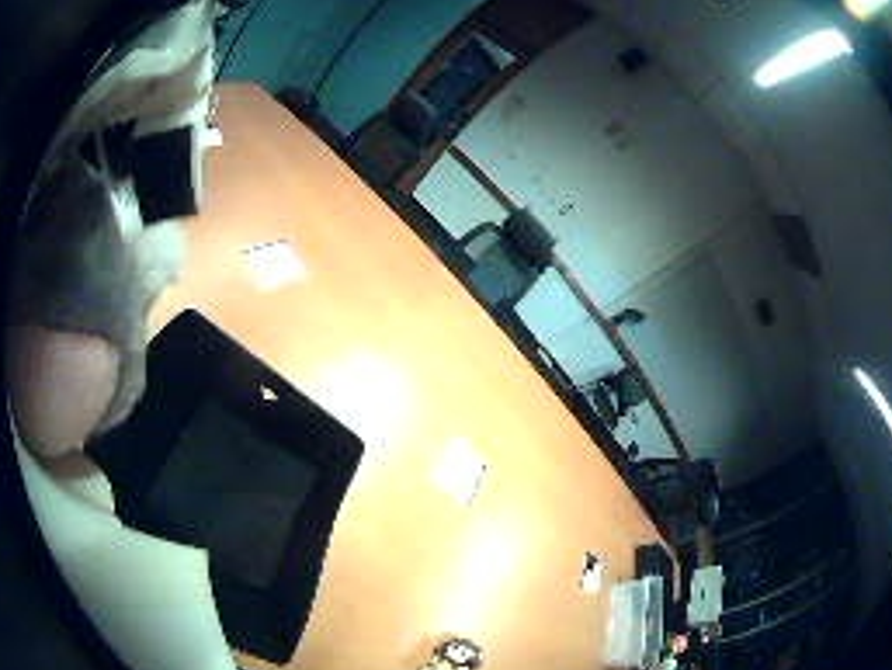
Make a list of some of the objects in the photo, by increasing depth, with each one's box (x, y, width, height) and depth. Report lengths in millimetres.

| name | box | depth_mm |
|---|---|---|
| fluorescent ceiling light | [243, 240, 62, 52] | 595 |
| black office chair | [462, 208, 93, 104] | 1362 |

